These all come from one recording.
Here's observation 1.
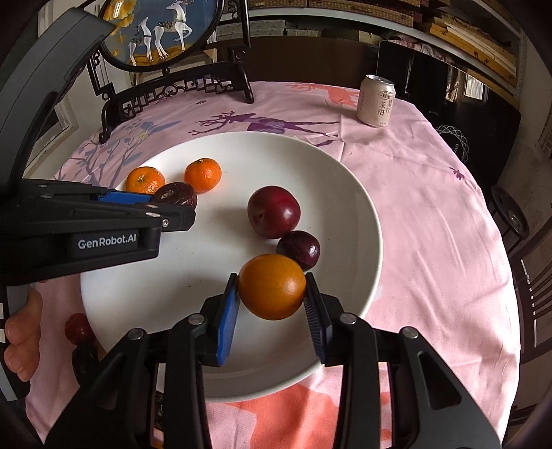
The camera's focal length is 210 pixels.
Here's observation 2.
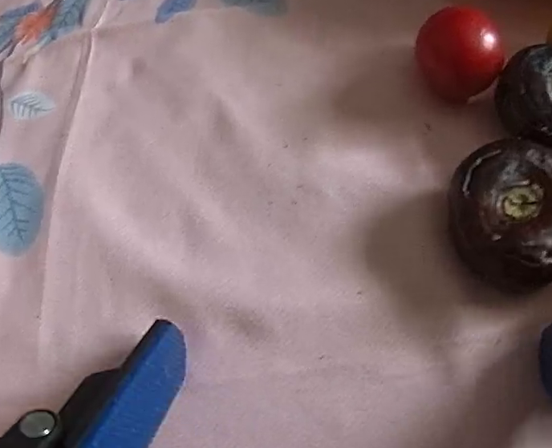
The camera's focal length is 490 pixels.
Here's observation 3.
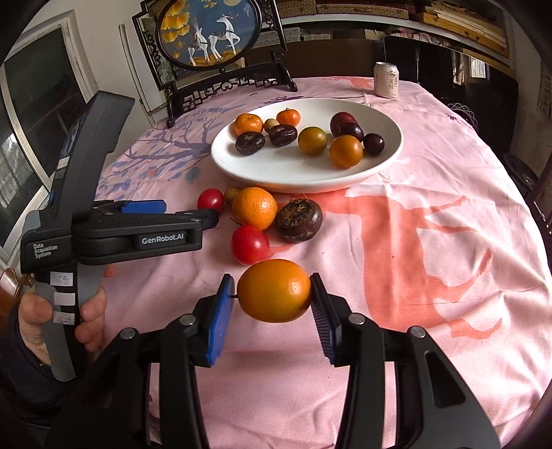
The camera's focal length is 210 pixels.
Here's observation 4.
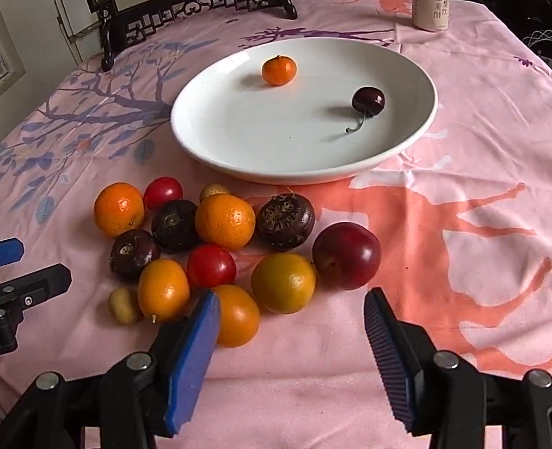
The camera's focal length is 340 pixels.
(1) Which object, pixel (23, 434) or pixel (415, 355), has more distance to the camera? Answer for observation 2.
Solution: pixel (415, 355)
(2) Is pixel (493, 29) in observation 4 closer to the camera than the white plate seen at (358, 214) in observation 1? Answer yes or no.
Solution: no
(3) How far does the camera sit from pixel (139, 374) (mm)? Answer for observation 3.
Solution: 48 millimeters
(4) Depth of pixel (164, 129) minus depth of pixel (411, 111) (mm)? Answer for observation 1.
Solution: -59 millimeters
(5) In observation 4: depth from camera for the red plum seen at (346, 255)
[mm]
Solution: 182 millimeters
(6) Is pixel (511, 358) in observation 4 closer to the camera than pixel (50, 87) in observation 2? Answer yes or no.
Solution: yes
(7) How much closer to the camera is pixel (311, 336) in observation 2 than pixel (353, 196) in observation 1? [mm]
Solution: 48 millimeters
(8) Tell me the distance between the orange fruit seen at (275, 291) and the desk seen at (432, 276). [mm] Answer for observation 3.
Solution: 128 millimeters
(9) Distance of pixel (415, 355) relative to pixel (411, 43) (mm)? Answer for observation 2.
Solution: 110 millimeters
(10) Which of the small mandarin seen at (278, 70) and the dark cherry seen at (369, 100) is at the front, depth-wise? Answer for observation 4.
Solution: the dark cherry
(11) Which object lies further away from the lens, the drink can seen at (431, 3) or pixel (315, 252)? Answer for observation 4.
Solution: the drink can seen at (431, 3)
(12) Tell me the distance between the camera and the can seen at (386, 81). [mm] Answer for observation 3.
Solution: 363 millimeters
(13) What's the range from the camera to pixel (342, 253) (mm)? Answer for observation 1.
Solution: 149 millimeters
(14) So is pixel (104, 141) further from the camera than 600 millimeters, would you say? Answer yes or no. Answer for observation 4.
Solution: no
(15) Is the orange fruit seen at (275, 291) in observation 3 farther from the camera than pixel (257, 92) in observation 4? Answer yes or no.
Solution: no
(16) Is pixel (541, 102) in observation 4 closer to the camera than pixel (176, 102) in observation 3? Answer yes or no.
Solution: yes
